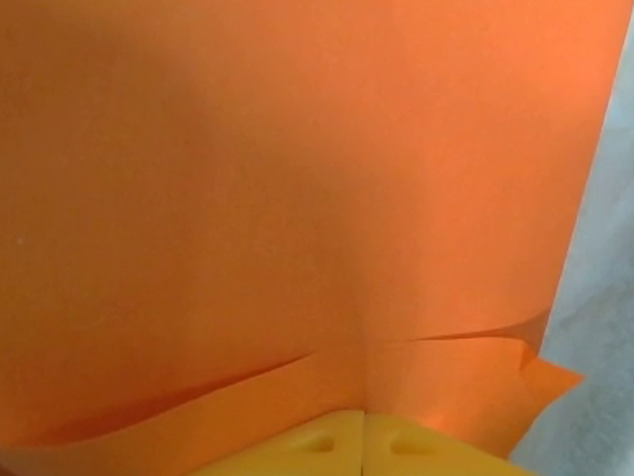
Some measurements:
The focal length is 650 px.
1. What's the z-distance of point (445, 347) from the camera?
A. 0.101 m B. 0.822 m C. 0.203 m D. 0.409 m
A
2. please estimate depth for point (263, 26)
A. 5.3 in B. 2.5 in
B
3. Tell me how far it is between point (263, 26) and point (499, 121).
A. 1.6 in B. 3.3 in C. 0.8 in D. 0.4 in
A
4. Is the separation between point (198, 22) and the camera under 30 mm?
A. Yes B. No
B
